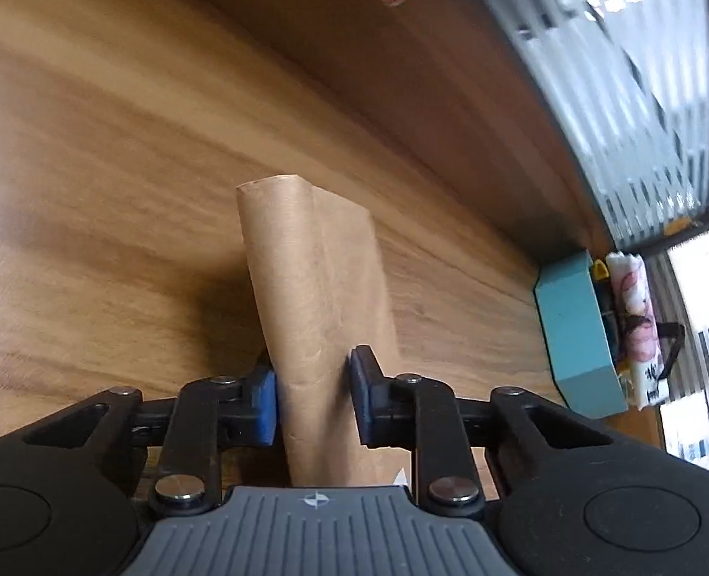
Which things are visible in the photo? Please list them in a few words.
Brown paper item, gripper, wooden surface, teal box, flowered item, ridged panel
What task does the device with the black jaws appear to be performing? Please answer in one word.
Grasping
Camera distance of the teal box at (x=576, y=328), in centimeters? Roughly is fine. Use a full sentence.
The camera's distance to the teal box at (x=576, y=328) comes out to 61 cm.
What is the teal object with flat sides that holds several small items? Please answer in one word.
Box
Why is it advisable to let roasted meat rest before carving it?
Resting helps the meat retain its juices when it is cut.
